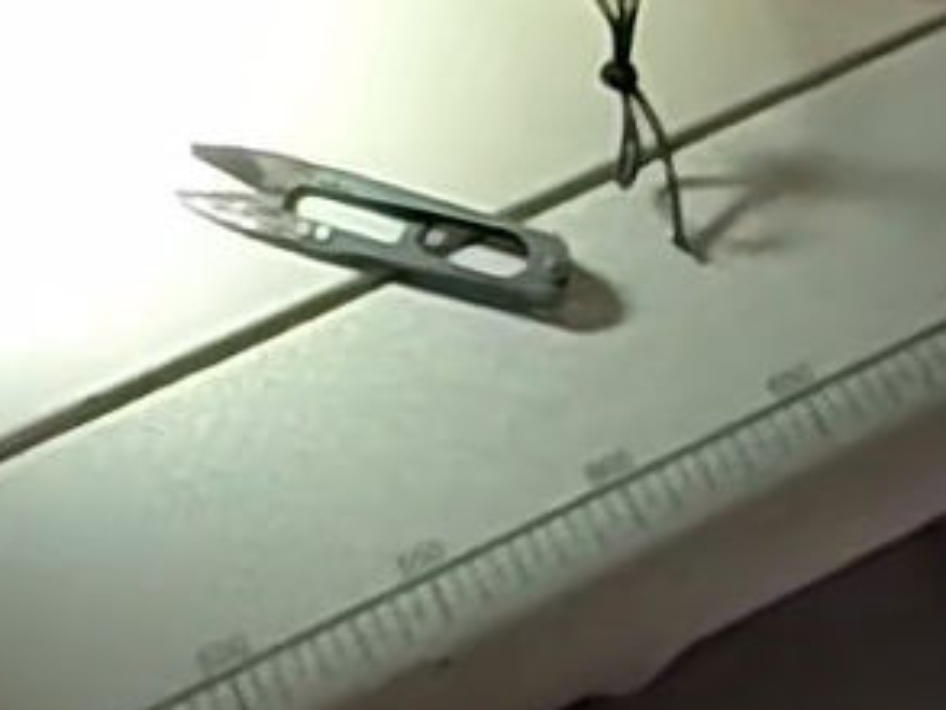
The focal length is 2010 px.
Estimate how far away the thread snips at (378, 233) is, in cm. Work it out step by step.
Opposite edges: (184, 189), (568, 298)
True size ≈ 10.2 cm
Size in the image = √((568 - 184)² + (298 - 189)²) = 399 px
Distance from the camera = focal length · true size / size in the image = 2010 · 10.2 / 399 = 51.4 cm
